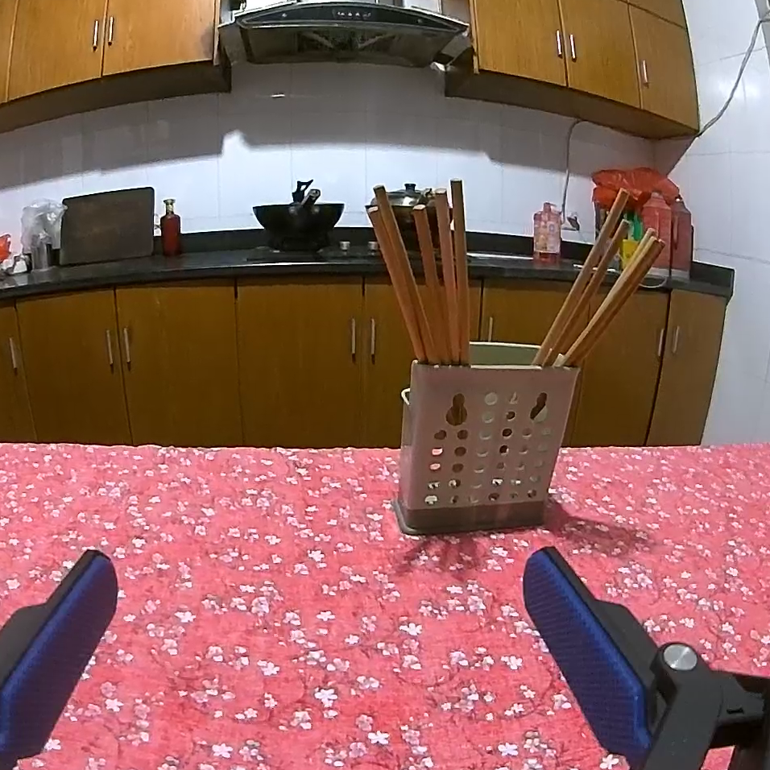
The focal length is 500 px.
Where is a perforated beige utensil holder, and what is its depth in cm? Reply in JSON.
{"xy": [482, 432], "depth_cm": 36.5}
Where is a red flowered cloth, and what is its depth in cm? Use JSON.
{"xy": [321, 716], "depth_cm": 23.0}
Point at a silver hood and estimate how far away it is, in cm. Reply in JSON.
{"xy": [344, 14], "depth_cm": 123.0}
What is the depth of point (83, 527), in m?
0.39
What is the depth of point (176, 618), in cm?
29.8
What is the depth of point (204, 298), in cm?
142.9
